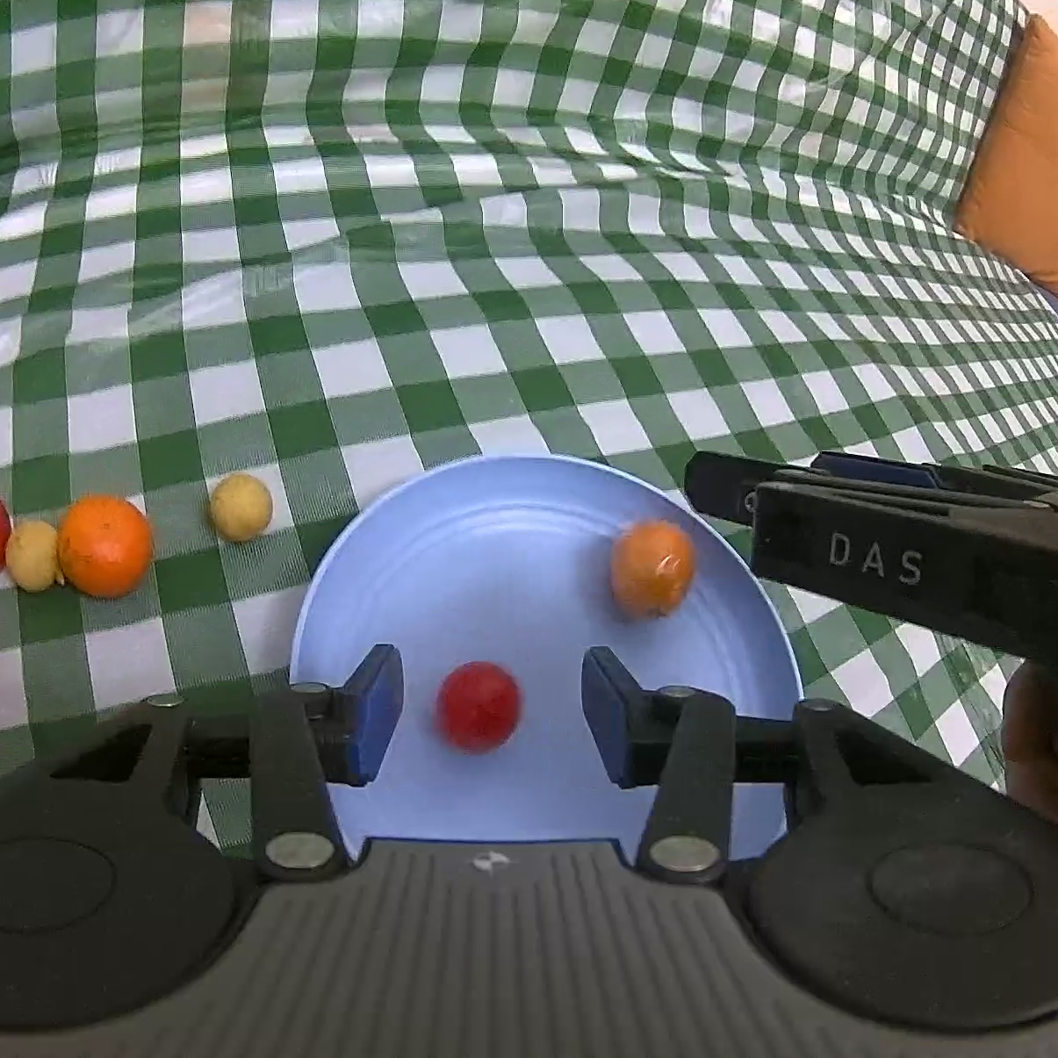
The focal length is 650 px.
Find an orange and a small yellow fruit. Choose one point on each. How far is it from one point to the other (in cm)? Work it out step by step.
Orange: at (105, 536), depth ≈ 20.8 cm
Small yellow fruit: at (241, 505), depth ≈ 24.2 cm
Gap across the image ≈ 4.5 cm
Depth gap = 24.2 - 20.8 = 3.4 cm
Straight-line distance = sqrt(gap across the image^2 + depth gap^2) = sqrt(4.5^2 + 3.4^2) = 5.6 cm
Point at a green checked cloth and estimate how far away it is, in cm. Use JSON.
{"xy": [334, 207], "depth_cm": 37.3}
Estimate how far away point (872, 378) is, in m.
0.431
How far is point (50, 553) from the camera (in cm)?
20.6
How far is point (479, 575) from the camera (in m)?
0.263
